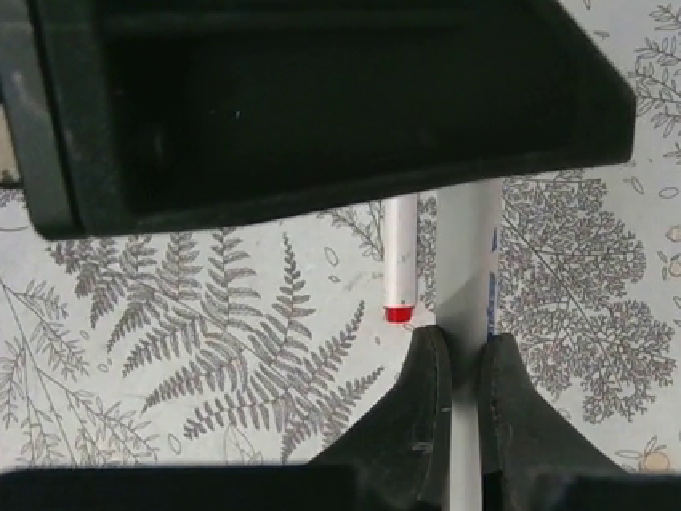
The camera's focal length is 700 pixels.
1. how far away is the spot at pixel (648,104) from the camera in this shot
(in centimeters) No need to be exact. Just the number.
25
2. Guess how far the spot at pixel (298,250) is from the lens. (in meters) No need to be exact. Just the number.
0.30
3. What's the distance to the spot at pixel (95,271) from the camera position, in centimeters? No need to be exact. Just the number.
33
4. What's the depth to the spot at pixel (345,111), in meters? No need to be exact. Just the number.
0.10
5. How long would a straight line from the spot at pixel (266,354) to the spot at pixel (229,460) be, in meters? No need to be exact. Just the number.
0.05
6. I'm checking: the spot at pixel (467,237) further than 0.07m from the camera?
yep
